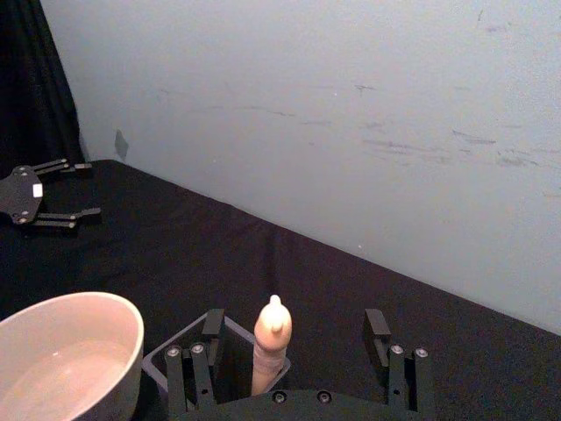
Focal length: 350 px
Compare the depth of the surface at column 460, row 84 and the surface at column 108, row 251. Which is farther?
surface at column 108, row 251
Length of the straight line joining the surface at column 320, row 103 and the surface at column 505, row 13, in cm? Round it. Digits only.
20
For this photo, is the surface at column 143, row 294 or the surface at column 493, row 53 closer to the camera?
surface at column 493, row 53
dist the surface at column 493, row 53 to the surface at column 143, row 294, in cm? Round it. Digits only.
44
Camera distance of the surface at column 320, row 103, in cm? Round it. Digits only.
43
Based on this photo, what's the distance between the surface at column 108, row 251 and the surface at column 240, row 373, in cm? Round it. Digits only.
36
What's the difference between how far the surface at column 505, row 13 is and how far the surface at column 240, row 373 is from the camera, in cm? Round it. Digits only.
7
